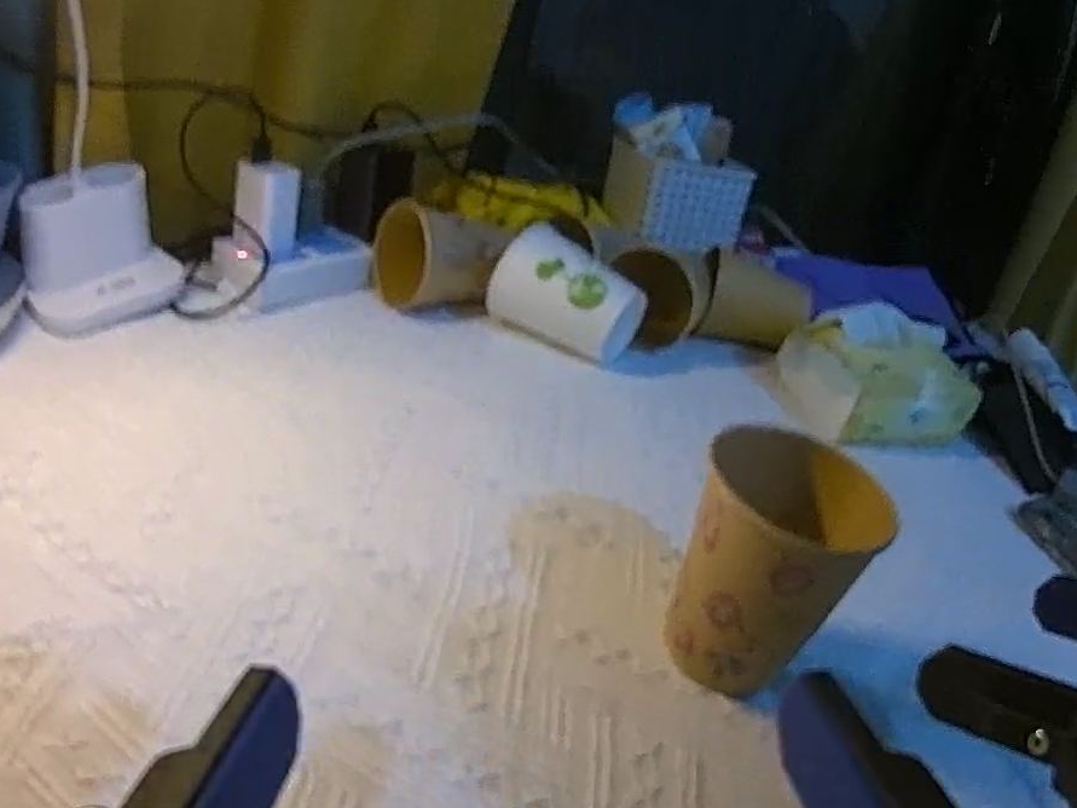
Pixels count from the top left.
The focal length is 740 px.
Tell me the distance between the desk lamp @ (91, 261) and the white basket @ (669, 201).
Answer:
421 mm.
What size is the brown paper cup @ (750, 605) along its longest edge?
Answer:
97 mm.
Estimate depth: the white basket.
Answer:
541 mm.
